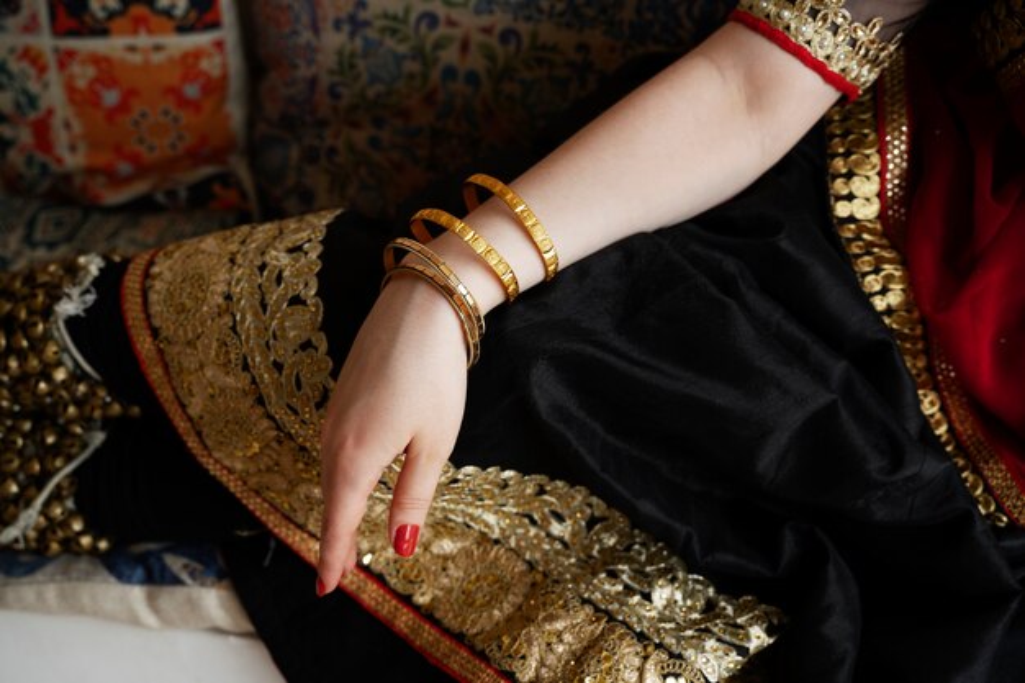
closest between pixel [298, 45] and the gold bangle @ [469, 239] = gold bangle @ [469, 239]
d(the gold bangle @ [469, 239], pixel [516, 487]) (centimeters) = 14.5
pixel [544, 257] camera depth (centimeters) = 74.6
